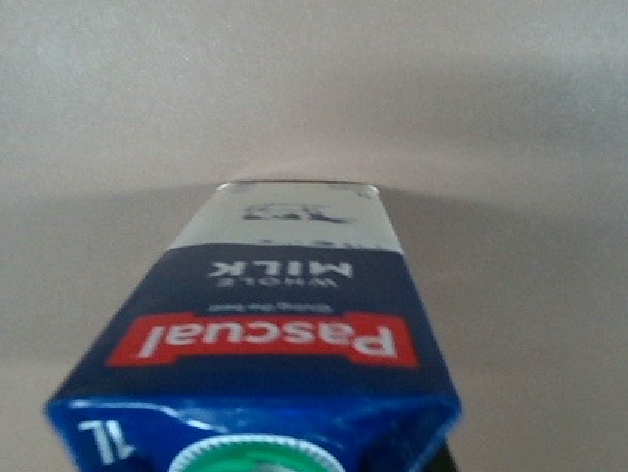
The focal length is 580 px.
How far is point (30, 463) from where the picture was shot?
0.320 m

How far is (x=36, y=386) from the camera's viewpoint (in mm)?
306

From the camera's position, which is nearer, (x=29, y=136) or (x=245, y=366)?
(x=245, y=366)

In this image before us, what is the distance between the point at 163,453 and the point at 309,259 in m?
0.073

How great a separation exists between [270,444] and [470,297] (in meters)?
0.211

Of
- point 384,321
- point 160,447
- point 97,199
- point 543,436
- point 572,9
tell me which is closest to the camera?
point 160,447

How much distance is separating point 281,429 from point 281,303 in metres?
0.038

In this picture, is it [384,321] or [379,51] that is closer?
[384,321]

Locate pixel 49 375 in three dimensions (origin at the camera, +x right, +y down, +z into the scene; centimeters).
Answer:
(-14.0, 7.4, 30.4)

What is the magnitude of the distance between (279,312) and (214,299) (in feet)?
0.056

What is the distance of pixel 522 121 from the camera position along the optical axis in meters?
0.265

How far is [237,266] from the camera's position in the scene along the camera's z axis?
0.504ft

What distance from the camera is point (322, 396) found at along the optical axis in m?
0.101

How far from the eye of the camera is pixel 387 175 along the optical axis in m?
0.273

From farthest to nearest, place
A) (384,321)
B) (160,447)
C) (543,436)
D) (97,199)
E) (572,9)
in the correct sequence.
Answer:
1. (543,436)
2. (97,199)
3. (572,9)
4. (384,321)
5. (160,447)

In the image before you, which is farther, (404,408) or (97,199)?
(97,199)

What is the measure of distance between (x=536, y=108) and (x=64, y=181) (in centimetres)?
22.2

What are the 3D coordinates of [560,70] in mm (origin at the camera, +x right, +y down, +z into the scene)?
(111, -74, 259)

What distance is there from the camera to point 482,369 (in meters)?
0.300

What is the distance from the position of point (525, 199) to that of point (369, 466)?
0.204 meters

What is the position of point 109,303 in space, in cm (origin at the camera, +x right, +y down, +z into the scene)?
(-10.3, 3.5, 29.3)

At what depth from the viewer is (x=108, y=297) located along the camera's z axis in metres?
0.292

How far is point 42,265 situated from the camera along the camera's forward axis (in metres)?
0.288
